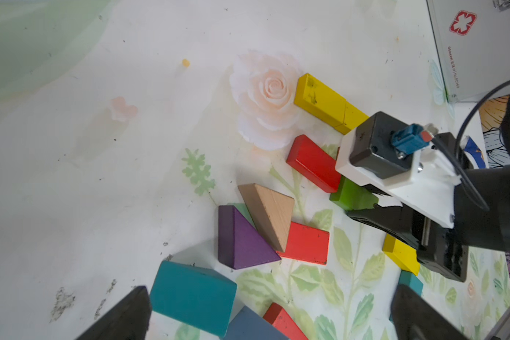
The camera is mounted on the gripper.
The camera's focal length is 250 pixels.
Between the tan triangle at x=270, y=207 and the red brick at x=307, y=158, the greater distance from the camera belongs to the red brick.
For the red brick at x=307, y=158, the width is 1.3 inches.
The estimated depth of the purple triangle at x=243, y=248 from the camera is 6.9 inches.
